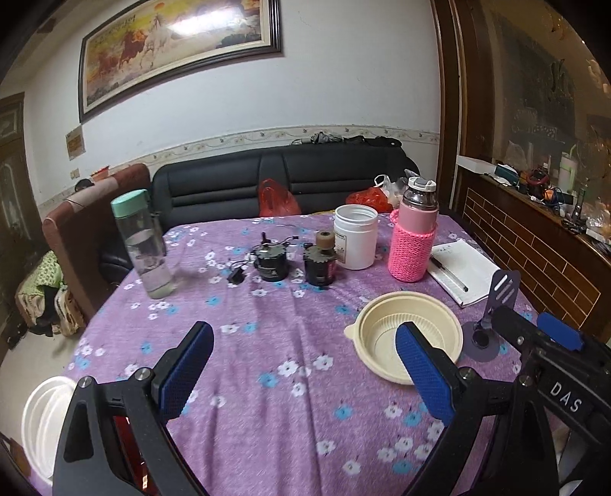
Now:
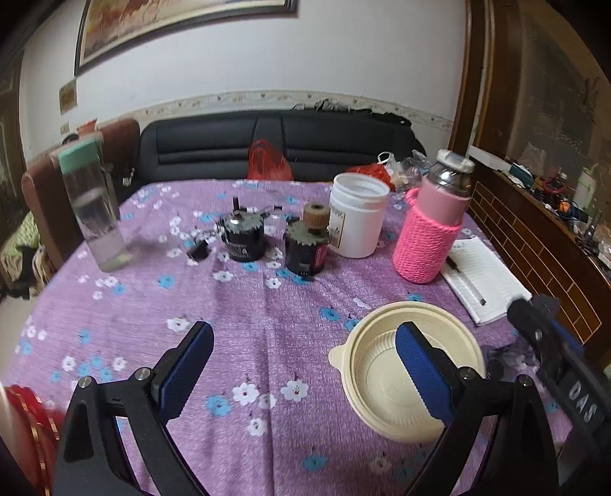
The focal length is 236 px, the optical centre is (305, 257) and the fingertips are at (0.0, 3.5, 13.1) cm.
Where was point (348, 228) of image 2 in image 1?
[350, 247]
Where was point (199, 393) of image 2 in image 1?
[252, 373]
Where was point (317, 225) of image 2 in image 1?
[326, 247]
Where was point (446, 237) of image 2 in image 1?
[423, 242]
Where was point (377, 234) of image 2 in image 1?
[373, 249]
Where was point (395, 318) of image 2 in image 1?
[390, 305]
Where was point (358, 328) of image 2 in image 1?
[363, 312]
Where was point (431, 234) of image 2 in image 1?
[411, 242]
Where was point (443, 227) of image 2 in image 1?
[419, 235]
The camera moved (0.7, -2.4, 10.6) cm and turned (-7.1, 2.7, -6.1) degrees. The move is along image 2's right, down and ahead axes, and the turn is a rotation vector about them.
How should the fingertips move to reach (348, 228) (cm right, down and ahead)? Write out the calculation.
In image 1: (350, 247)
Lens distortion: small
Corrected for the turn = (350, 247) rotated by (7.1, -2.7, 6.1) degrees = (341, 222)
Parallax in x = 341 - 348 = -7 px, too small to triangulate
Depth by eye ~ 32.4 cm
Right of the camera = (x - centre x) * depth / focal length = (348 - 305) * 32.4 / 236 = 5.9 cm
Down from the camera = (y - centre y) * depth / focal length = (228 - 257) * 32.4 / 236 = -4.0 cm
From the fingertips = (right, down, depth) - fingertips = (5.9, -4.0, 32.4) - (0.0, 3.5, 13.1) = (5.9, -7.5, 19.3) cm
Between the fingers? no
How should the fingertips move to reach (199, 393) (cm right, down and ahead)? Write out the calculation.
In image 1: (252, 373)
Lens distortion: too large to triangulate
Depth by eye ~ 18.5 cm
Right of the camera ~ -10.3 cm
Down from the camera ~ 13.3 cm
From the fingertips = (right, down, depth) - fingertips = (-10.3, 13.3, 18.5) - (0.0, 3.5, 13.1) = (-10.3, 9.8, 5.4) cm
Between the fingers? no
